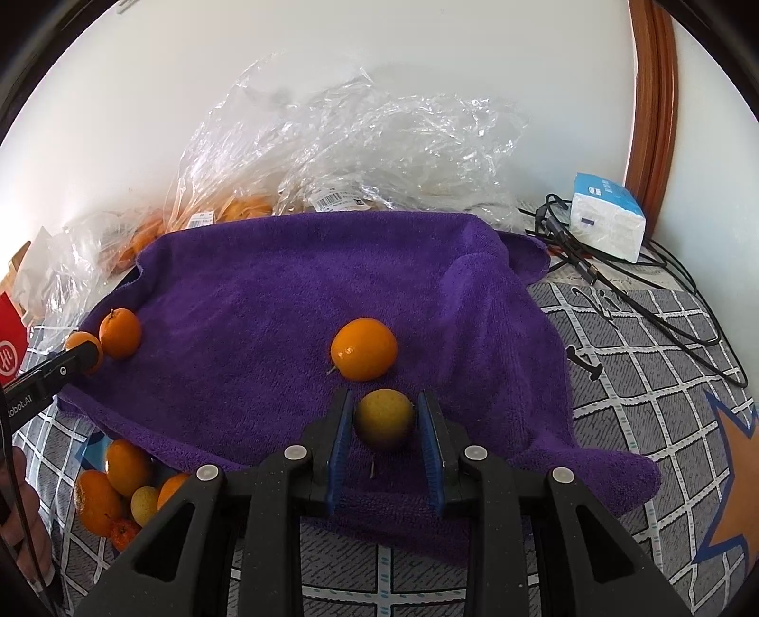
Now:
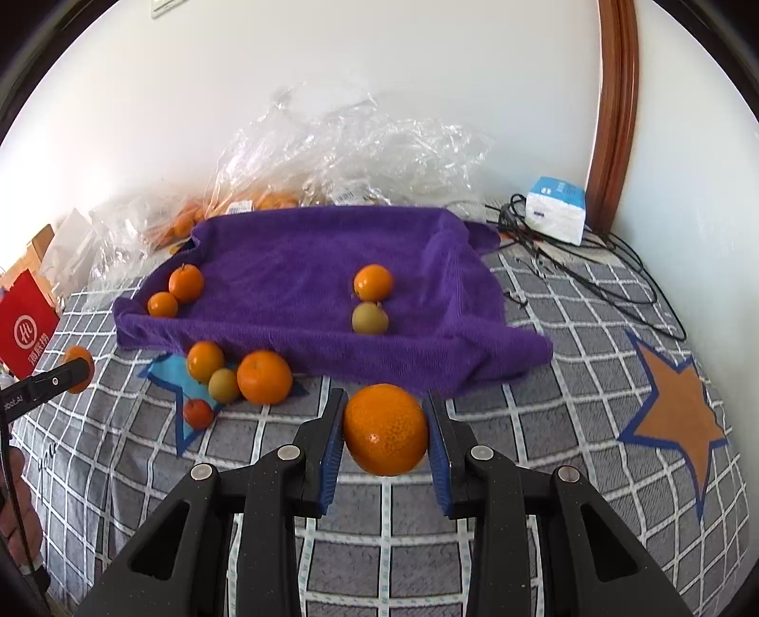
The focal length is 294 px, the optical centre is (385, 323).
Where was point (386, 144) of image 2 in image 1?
[385, 129]
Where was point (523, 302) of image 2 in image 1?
[595, 366]
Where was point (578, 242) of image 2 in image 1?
[633, 259]
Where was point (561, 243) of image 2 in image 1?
[615, 260]
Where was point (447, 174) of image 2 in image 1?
[467, 168]
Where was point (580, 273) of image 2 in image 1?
[645, 304]
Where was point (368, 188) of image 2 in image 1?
[361, 187]
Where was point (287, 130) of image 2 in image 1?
[257, 118]
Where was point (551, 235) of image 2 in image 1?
[602, 249]
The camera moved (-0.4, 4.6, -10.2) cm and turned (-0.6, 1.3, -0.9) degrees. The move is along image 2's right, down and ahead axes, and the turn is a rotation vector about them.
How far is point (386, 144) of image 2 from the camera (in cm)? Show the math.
Same point in image 1: (385, 129)
Lens distortion: too large to triangulate
Depth by eye ≈ 35.8 cm
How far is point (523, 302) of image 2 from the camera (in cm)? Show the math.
Same point in image 1: (595, 366)
Lens distortion: too large to triangulate
Depth by eye ≈ 24.5 cm
